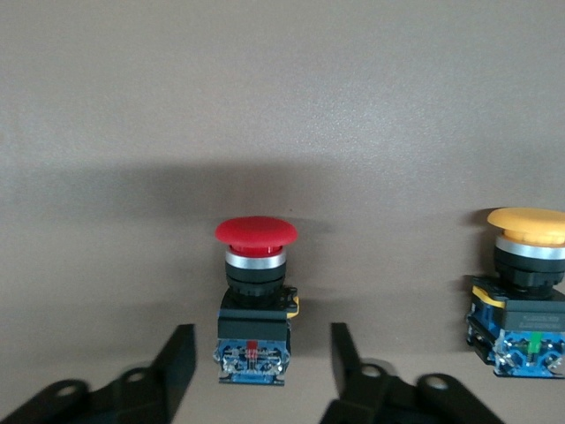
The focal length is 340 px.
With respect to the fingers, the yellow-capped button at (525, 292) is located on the right.
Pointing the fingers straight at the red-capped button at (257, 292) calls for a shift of 0.1 inches to the left and 1.0 inches up.
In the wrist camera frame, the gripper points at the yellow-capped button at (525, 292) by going up.
